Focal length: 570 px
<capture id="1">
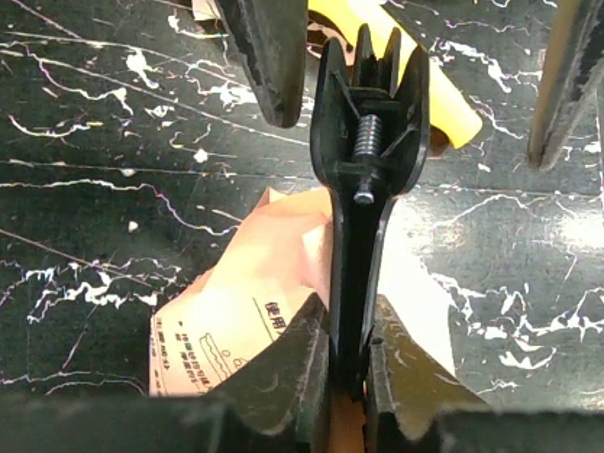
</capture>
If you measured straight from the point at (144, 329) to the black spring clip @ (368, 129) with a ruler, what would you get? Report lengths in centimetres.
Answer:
19.4
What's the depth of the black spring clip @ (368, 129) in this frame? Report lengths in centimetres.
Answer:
12.4
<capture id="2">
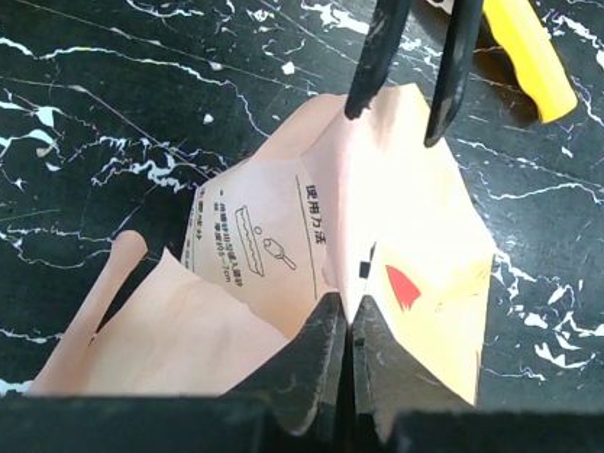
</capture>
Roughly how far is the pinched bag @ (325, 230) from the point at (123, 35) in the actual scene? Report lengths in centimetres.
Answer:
18.1
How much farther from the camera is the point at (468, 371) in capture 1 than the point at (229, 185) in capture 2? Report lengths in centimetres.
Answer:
13.2
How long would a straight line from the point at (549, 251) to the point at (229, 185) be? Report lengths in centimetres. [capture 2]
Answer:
21.0
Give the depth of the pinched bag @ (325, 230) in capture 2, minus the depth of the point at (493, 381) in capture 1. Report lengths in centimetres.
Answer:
-16.2
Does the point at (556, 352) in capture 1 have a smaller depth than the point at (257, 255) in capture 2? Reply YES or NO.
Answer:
NO.
